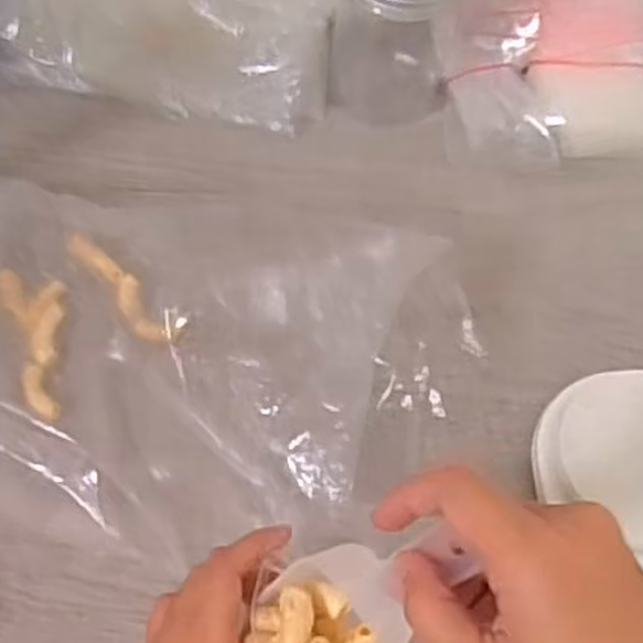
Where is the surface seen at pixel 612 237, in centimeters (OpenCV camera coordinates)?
(21.4, -6.2, 68.3)

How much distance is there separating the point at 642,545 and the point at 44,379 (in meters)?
0.376

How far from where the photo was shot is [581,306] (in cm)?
65.1

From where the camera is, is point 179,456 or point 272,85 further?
point 272,85

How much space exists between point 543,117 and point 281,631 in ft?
1.578

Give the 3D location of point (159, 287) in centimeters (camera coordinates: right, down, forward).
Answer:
(-10.9, -2.3, 58.5)

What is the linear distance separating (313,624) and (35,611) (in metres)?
0.203

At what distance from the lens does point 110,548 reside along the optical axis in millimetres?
500

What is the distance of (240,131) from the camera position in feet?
2.311

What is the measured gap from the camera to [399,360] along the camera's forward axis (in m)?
0.578

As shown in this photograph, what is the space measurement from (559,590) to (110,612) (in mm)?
319

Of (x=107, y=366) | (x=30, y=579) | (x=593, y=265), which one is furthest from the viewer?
(x=593, y=265)

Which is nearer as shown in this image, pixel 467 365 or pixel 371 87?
pixel 467 365

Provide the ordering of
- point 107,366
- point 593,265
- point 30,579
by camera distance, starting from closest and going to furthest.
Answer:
point 30,579 < point 107,366 < point 593,265

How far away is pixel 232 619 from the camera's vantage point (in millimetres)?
367

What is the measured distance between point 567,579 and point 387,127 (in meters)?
0.523

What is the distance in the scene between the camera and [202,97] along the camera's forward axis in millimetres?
710

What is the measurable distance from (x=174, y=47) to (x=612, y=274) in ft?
1.257

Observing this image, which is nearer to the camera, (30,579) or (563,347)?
(30,579)

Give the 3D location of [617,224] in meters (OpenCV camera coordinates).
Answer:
(0.219, -0.072, 0.688)

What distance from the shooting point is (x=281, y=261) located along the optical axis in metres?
0.587

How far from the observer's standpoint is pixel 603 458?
53.9cm

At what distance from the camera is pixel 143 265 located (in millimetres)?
582
